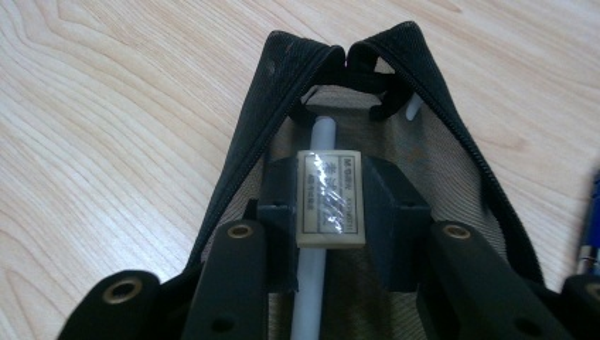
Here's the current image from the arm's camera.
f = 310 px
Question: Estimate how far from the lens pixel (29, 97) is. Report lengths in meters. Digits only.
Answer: 0.193

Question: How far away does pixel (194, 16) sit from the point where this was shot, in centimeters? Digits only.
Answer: 20.6

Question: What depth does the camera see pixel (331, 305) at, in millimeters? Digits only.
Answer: 144

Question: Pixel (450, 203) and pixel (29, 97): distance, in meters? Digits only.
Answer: 0.258

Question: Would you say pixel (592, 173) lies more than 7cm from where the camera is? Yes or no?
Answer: Yes

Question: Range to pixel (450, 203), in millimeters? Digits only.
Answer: 155

